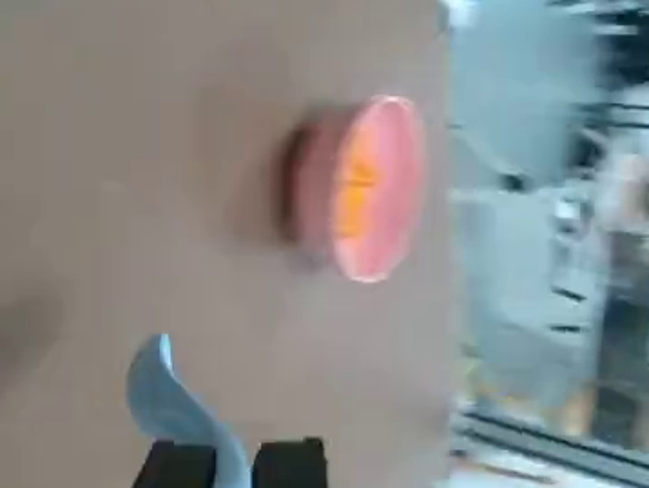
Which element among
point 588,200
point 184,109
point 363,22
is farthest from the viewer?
point 588,200

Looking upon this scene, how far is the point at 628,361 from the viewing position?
114.47 inches

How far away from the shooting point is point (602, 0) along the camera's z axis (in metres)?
2.296

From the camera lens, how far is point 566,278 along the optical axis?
112.61 inches

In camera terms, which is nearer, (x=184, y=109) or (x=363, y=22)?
(x=184, y=109)

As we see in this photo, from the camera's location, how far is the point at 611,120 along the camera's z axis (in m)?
5.863

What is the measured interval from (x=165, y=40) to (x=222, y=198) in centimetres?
10.5

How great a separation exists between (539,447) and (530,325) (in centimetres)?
210.5

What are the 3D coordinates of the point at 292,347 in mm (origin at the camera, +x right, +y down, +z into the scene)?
(-25, 80, 545)

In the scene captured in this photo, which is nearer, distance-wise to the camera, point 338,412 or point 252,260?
point 252,260

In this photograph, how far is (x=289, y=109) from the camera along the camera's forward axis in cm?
48.4

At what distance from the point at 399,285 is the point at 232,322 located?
12.01 inches

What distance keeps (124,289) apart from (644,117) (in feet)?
21.289

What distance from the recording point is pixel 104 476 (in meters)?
0.372

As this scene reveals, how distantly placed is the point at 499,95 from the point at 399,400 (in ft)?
10.623

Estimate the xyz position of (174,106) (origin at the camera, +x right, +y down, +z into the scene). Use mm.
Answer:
(-82, -75, 378)

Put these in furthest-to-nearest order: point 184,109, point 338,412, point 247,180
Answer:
point 338,412 → point 247,180 → point 184,109

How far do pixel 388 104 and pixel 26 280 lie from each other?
0.294 meters

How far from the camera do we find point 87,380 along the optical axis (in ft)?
1.152

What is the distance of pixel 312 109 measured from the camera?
1.682 ft

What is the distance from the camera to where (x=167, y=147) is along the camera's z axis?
1.243 feet

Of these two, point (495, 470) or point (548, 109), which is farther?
point (548, 109)

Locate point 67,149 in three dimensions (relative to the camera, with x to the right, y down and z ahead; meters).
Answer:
(-0.118, -0.043, 0.317)
